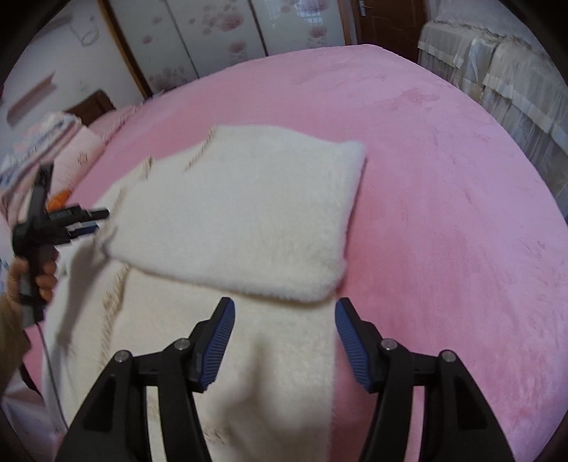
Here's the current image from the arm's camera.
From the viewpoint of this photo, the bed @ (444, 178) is 19 centimeters away.
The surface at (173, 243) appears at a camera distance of 22 centimeters.
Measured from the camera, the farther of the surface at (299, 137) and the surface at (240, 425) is the surface at (299, 137).
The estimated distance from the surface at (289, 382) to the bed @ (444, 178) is 25 centimeters.
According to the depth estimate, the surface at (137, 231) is 25 centimeters from the camera.
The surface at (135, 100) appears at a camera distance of 145 centimeters.
